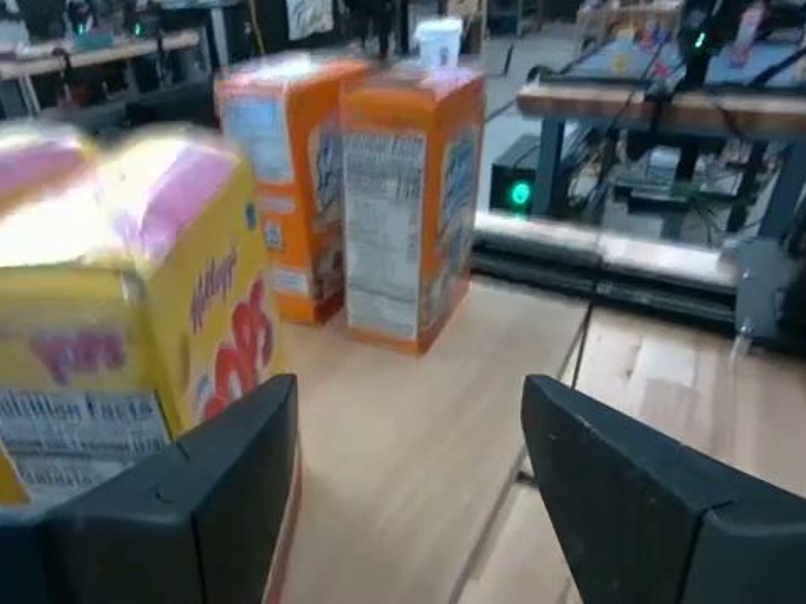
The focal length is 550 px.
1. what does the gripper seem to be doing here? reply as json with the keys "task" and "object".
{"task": "reaching toward or handling boxes on a table", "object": "cereal box"}
2. The yellow boxes @ (79,319) sideways from the fingers: how far?
5.8 cm to the left.
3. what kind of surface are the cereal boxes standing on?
a light wooden tabletop
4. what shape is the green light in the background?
round, like a small circle
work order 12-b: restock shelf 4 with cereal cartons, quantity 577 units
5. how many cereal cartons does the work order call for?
577 units
